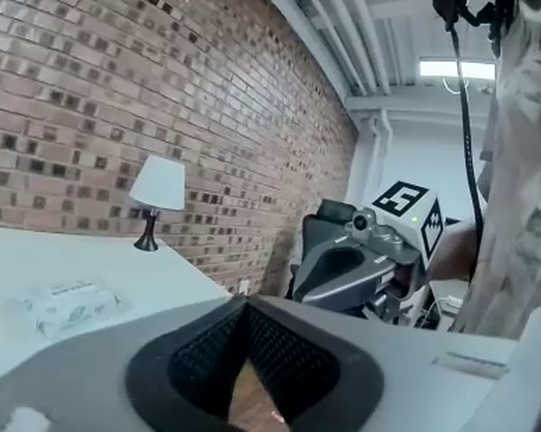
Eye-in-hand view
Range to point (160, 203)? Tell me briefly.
Point (160, 203) appears at a camera distance of 0.67 m.
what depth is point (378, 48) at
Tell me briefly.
In this image, the depth of point (378, 48) is roughly 1.40 m.
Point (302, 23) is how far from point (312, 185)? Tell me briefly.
Measured point to point, point (312, 185) and point (302, 23) are 1.43 m apart.
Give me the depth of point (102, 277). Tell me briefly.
From where the picture was taken, point (102, 277) is about 0.45 m away.
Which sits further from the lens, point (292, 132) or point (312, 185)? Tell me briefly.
Of point (312, 185) and point (292, 132), the more distant from the viewpoint is point (312, 185).
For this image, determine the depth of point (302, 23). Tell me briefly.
Along the camera's viewing axis, point (302, 23) is 1.29 m out.
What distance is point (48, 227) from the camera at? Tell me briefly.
Point (48, 227) is at a depth of 0.49 m.
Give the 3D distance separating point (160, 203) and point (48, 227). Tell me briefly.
The distance of point (160, 203) from point (48, 227) is about 0.42 m.
